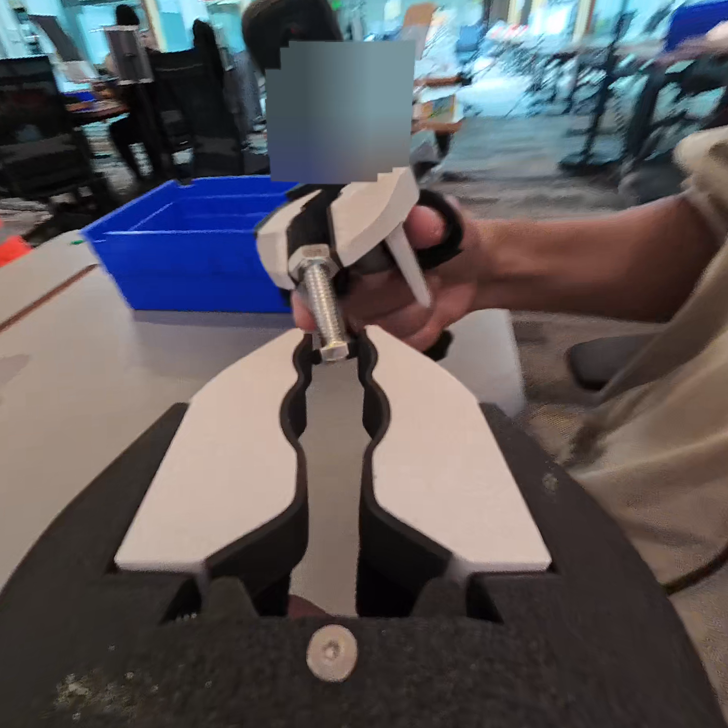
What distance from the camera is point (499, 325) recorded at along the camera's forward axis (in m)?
0.437

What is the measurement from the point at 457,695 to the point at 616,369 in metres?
0.454

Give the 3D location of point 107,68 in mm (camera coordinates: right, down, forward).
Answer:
(-2229, -2533, 3459)

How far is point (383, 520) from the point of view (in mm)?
70

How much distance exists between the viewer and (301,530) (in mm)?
74

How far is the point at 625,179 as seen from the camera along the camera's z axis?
2.921 metres

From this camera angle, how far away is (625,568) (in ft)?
0.212

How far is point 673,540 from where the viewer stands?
243 mm

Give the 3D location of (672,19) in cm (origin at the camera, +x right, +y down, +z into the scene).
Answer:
(168.1, -189.5, 242.1)

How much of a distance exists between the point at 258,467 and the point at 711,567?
0.250 metres

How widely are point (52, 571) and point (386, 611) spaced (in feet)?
0.656

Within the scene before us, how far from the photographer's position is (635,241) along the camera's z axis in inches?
12.63

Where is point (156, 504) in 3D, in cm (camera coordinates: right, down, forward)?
(-3.6, 2.4, 6.9)

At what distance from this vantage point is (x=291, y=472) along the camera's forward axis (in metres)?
0.076

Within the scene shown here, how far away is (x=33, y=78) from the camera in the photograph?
2.106 metres

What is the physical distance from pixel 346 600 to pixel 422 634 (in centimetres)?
20.1

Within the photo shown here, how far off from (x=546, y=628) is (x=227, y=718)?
0.041 m

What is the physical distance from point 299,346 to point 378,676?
0.263 ft
